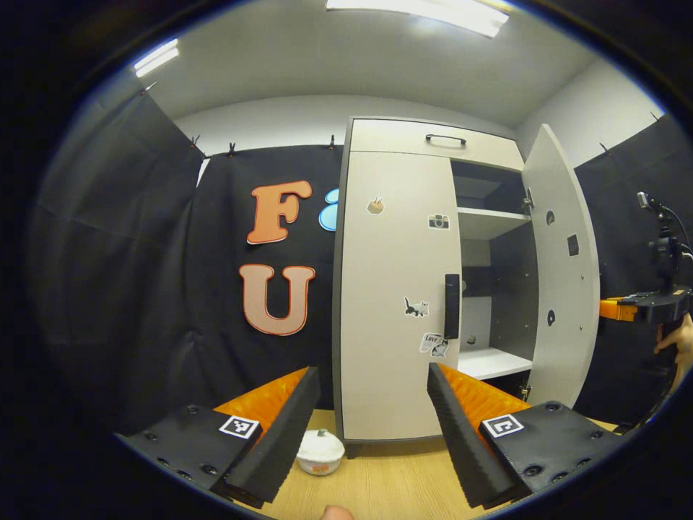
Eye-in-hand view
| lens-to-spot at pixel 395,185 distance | 0.502 metres |
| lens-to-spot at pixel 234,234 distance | 0.951 metres |
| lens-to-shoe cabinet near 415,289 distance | 0.453 metres |
